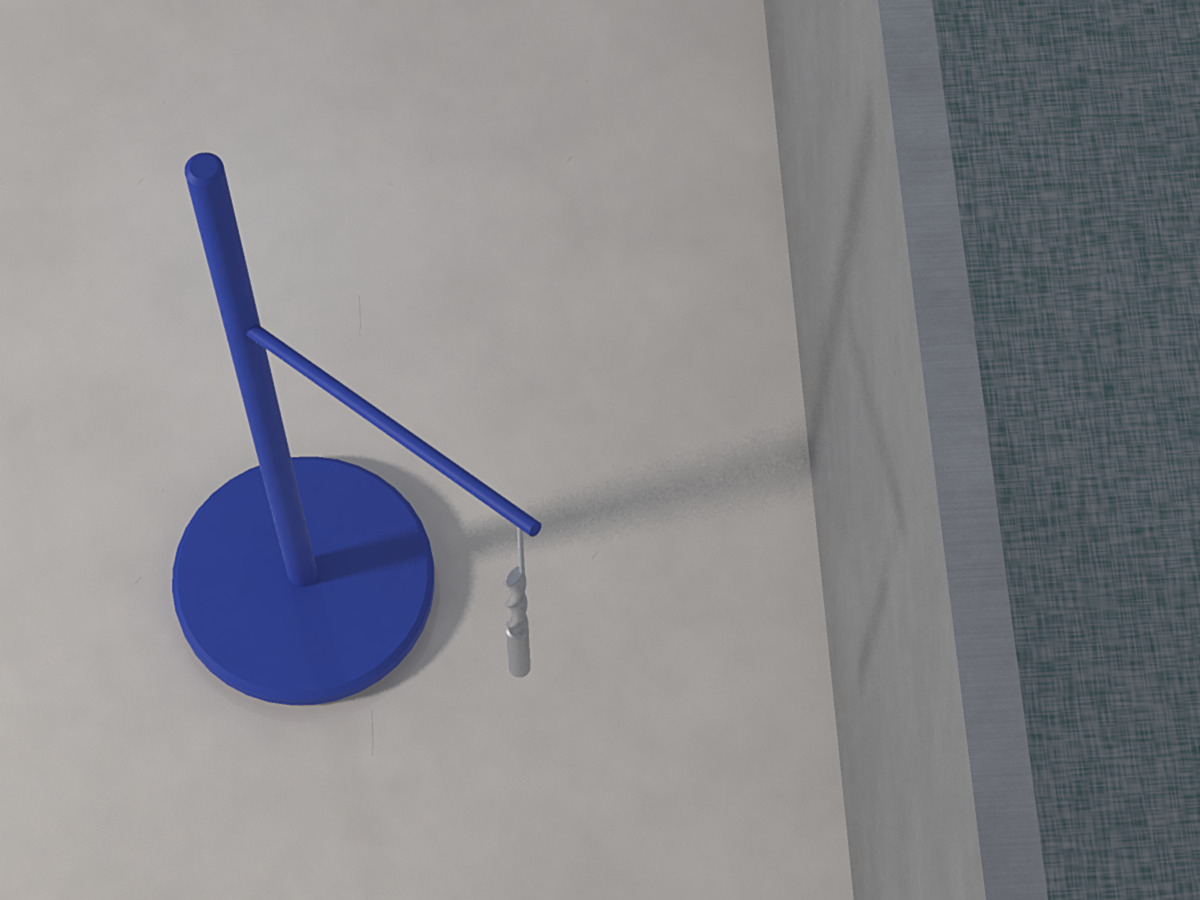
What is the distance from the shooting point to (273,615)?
1.332 meters

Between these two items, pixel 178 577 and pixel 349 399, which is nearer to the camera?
pixel 349 399

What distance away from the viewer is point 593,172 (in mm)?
1447

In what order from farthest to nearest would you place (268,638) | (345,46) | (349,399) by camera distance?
(345,46), (268,638), (349,399)

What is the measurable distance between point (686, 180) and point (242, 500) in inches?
11.21

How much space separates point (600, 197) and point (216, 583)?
284 mm

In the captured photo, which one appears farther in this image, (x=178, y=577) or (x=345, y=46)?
(x=345, y=46)

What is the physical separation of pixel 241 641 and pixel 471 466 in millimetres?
144

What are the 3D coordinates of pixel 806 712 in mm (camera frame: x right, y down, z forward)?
(97, 124, 1328)

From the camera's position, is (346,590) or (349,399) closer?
(349,399)

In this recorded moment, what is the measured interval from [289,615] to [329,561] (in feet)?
0.107

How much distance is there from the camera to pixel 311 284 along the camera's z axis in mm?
1419

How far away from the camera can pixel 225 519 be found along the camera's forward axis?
53.21 inches

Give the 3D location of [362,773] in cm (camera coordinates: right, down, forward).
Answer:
(-11.1, 15.1, 131.5)

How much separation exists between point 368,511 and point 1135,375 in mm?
946

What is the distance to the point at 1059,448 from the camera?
2116 mm

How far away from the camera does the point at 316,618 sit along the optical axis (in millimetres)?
1331

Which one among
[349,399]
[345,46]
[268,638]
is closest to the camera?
[349,399]

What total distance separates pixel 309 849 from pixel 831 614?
265 mm

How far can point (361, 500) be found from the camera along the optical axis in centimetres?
135.6

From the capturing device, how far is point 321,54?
1.475m

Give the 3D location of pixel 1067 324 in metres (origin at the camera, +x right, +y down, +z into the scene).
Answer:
(0.358, -0.096, 2.158)

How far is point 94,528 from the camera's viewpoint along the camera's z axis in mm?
1364
